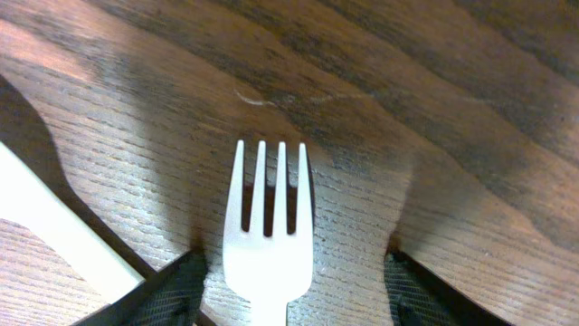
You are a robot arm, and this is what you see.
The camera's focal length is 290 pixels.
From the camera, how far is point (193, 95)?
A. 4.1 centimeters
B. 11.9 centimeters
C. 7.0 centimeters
C
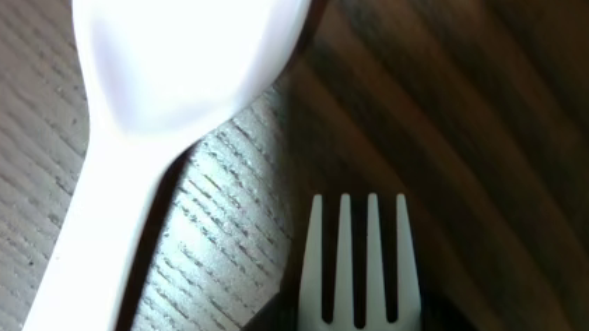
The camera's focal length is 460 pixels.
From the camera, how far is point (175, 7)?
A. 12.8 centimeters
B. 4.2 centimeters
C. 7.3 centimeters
C
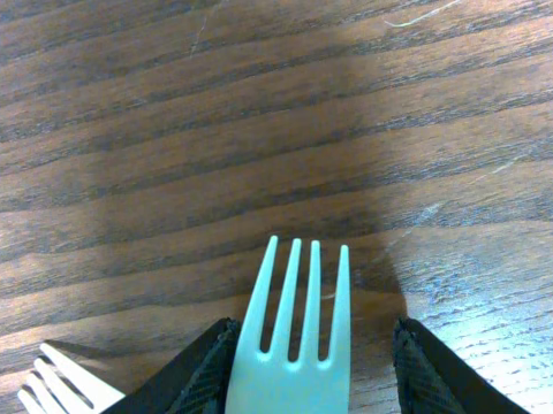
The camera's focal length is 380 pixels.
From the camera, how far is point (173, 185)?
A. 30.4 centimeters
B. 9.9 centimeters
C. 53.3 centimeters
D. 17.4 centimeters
B
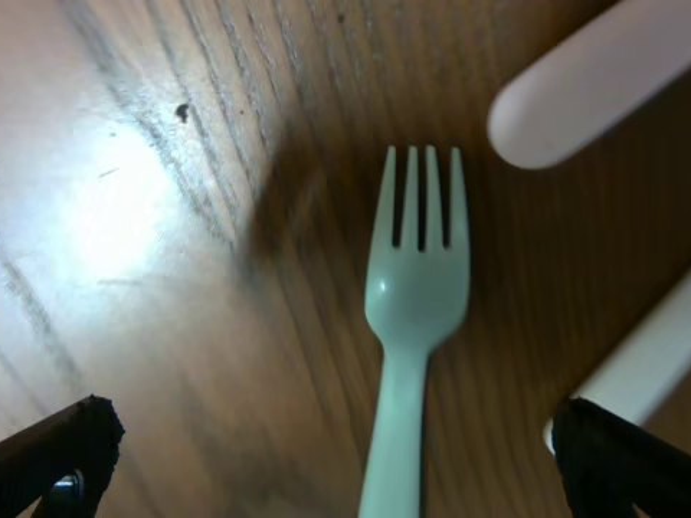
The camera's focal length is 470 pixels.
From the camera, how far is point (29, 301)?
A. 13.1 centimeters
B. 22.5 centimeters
A
